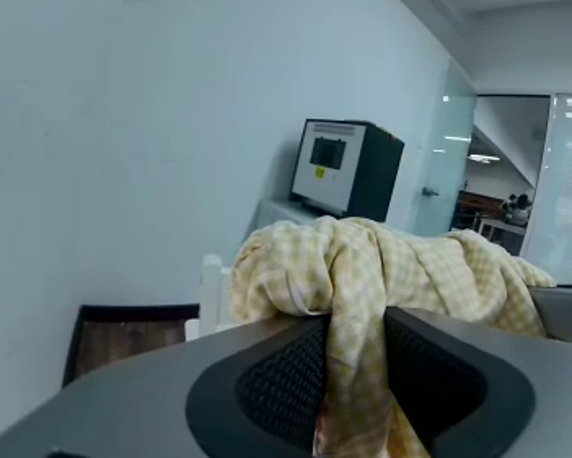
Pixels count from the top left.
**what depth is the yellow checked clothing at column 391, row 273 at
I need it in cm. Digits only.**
11.5

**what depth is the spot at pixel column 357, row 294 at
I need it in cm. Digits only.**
10.9

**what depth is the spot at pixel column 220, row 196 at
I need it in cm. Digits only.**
133.3

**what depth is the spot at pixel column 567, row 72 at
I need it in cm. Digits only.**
101.9

